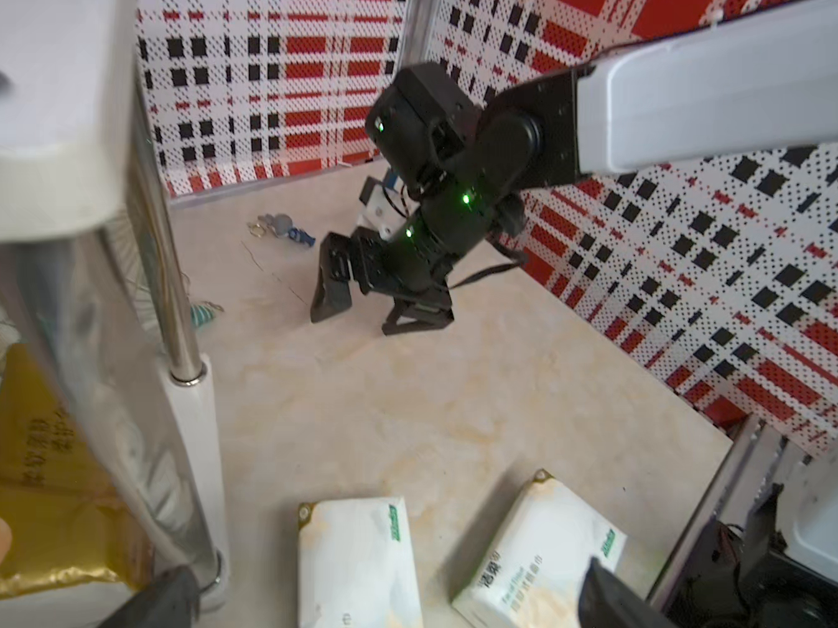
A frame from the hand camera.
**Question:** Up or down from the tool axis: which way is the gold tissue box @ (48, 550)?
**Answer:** down

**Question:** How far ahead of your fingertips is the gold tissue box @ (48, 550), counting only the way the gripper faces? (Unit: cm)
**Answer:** 8.0cm

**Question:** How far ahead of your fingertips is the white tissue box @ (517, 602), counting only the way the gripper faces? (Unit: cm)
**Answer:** 13.8cm

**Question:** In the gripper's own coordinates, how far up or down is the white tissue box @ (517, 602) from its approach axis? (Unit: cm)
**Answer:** down: 20.9cm

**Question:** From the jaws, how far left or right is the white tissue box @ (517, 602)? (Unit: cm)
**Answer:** right: 10.2cm

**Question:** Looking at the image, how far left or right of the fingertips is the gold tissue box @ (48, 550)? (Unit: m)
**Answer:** left: 0.163m

